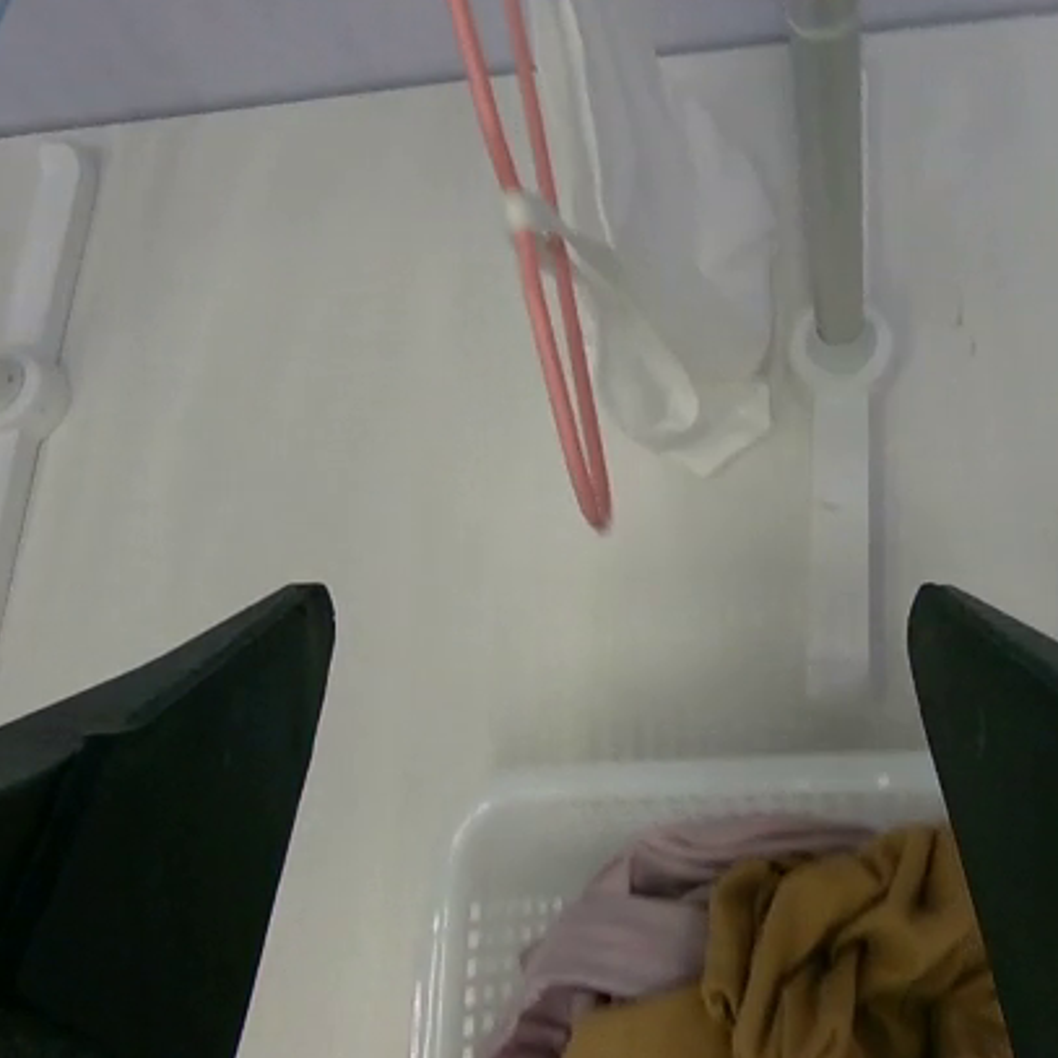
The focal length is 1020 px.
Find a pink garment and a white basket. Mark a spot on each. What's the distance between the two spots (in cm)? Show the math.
Pink garment: pixel (627, 942), depth: about 38.4 cm
White basket: pixel (529, 848), depth: about 42.3 cm
Gap across the image: about 4.6 cm
Depth gap = 42.3 - 38.4 = 3.9 cm
Straight-line distance = sqrt(gap across the image^2 + depth gap^2) = sqrt(4.6^2 + 3.9^2) = 6.0 cm
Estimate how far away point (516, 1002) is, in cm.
37.6
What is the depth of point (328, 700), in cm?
54.1
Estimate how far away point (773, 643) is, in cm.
51.0
